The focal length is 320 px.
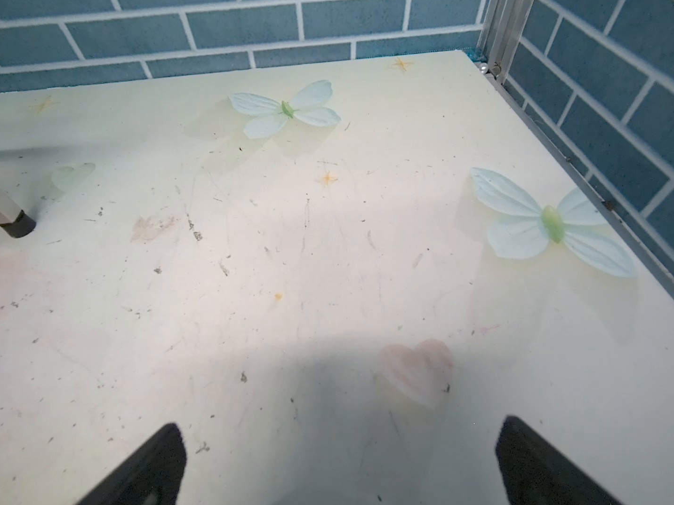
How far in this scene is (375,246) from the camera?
210 mm

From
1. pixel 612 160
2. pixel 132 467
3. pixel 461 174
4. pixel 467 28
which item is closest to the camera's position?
pixel 132 467

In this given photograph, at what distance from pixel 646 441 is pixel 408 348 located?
110mm

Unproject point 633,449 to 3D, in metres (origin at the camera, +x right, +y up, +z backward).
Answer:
(0.132, -0.082, -0.141)

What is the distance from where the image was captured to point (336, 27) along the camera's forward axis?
37.7cm

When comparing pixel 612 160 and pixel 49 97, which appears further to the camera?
pixel 49 97

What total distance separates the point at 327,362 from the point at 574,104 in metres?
0.346

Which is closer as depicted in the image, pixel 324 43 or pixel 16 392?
pixel 16 392

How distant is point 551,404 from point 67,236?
1.009 ft

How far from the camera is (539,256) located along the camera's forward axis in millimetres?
204

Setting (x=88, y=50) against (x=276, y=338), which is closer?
(x=276, y=338)

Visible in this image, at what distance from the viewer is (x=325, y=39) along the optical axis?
0.385 m

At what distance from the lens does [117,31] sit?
0.348 metres

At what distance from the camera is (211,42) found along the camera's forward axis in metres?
0.369

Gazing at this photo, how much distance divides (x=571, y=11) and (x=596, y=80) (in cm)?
7.4

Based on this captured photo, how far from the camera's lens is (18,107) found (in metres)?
0.324

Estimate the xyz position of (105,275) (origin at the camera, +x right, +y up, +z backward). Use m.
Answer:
(-0.146, -0.014, -0.200)

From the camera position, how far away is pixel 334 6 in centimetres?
36.1

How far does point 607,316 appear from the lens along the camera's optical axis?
0.587 ft

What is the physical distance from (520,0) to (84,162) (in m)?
0.470

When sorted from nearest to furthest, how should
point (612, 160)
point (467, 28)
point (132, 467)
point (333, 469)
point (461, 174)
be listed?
point (132, 467)
point (333, 469)
point (461, 174)
point (612, 160)
point (467, 28)

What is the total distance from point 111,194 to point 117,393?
5.94 inches

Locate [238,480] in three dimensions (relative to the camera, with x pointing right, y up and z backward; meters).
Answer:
(-0.042, -0.092, -0.136)
